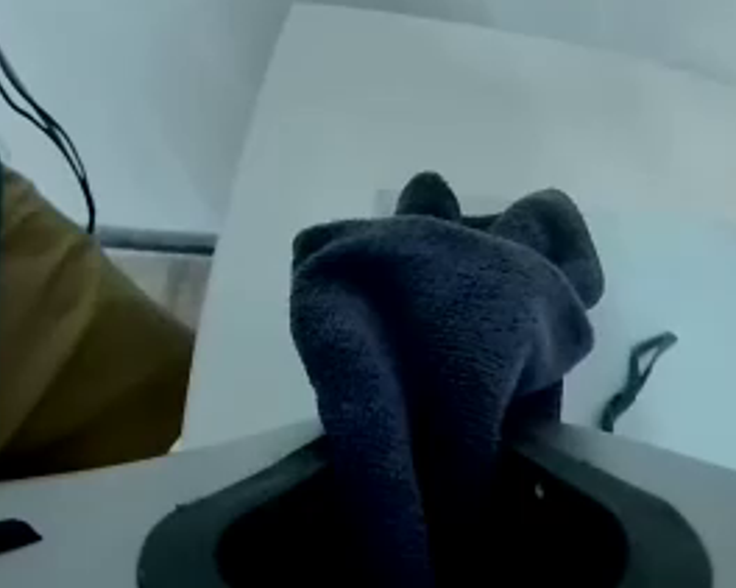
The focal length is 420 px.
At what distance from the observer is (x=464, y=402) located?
0.294 ft

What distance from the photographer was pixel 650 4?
29.4 centimetres

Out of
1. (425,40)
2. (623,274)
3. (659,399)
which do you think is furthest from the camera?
(425,40)

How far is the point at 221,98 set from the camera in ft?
1.657

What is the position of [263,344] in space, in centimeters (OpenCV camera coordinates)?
(-5.0, 2.4, 20.2)

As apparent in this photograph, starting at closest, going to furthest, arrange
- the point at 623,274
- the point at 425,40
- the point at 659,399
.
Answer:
the point at 659,399, the point at 623,274, the point at 425,40

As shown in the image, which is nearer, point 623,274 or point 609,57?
point 623,274

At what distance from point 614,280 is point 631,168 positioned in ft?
0.376

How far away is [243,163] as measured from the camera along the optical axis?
0.252 m

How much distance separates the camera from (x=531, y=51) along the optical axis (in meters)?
0.346

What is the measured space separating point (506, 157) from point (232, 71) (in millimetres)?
374

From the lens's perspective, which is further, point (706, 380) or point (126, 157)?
point (126, 157)

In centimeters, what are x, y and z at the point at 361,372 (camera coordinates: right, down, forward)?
(-0.2, 1.7, 9.0)

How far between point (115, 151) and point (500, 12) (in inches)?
24.34

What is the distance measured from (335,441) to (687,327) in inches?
9.32

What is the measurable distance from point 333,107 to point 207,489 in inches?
10.40

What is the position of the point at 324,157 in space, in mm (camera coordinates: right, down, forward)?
(-29, -86, 258)

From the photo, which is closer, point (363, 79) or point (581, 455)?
point (581, 455)

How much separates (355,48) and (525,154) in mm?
172

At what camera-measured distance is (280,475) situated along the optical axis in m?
0.082

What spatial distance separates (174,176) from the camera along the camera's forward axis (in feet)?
2.172

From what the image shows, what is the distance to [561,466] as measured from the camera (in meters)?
0.077

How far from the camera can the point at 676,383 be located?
20.1cm
